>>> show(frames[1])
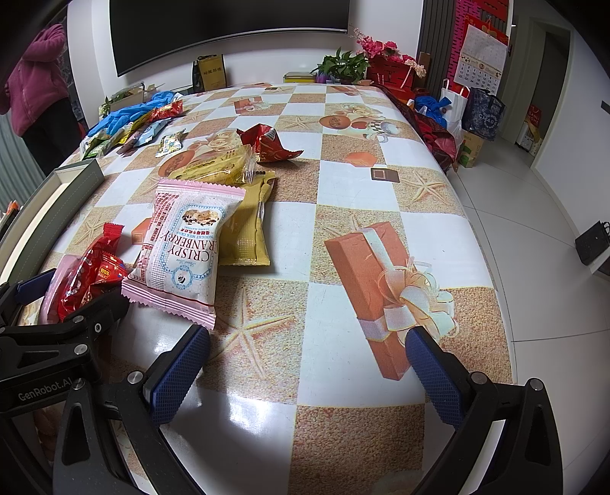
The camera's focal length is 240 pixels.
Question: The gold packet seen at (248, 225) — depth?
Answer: 13.3 centimetres.

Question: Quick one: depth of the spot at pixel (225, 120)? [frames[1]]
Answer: 27.7 centimetres.

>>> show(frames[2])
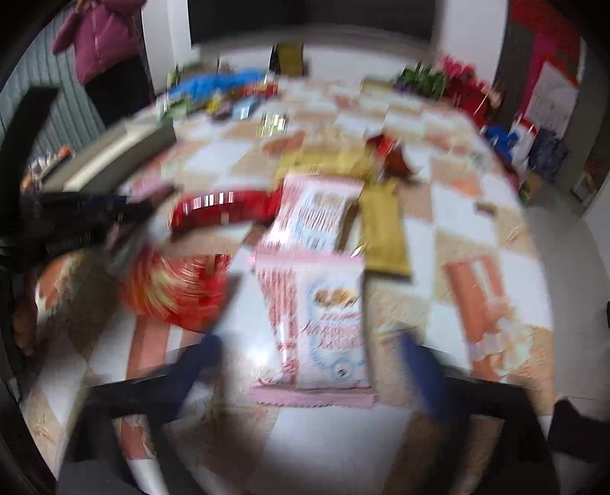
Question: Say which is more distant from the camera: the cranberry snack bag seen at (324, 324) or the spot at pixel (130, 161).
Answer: The spot at pixel (130, 161).

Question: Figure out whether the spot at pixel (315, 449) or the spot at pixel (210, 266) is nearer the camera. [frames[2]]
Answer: The spot at pixel (315, 449).

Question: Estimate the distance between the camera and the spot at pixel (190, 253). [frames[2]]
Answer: 14.6 centimetres.

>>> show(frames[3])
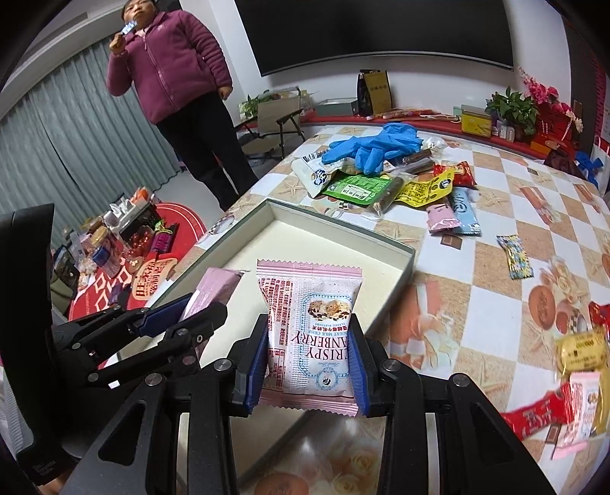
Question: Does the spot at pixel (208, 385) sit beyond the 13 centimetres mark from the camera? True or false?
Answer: False.

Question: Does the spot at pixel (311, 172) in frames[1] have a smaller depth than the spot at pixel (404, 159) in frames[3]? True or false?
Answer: True.

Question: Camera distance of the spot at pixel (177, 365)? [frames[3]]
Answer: 9.4 centimetres.

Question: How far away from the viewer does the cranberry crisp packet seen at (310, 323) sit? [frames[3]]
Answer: 10.5 centimetres.

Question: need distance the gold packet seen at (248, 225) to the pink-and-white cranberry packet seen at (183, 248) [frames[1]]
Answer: 4.2 centimetres.

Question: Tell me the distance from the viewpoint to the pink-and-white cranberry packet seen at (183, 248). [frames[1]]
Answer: 10.3 centimetres.

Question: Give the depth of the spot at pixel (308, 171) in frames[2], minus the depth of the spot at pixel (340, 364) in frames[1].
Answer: 6.8 centimetres.

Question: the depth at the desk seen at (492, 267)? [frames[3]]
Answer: 19.2 centimetres.

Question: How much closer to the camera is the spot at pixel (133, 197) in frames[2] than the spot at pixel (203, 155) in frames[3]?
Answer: 77.5 centimetres.

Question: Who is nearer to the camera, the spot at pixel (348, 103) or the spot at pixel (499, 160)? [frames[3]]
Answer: The spot at pixel (499, 160).

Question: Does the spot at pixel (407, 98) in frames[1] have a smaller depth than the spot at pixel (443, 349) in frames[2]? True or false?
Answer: False.

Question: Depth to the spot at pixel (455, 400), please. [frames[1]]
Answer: 5.6 centimetres.

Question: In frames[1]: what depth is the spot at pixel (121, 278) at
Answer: 11.3 centimetres.

